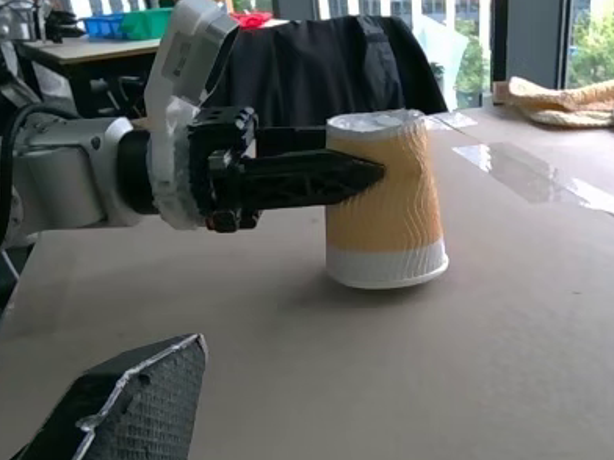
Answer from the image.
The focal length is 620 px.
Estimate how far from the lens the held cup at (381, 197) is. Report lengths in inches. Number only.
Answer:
13.9
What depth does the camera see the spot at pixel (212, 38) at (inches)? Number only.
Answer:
13.6
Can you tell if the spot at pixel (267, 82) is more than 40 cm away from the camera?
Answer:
yes
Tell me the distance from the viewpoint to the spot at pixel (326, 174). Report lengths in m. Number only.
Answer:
0.344
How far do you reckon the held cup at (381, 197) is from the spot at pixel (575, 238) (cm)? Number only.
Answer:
15.1
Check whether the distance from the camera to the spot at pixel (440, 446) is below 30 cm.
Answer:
yes
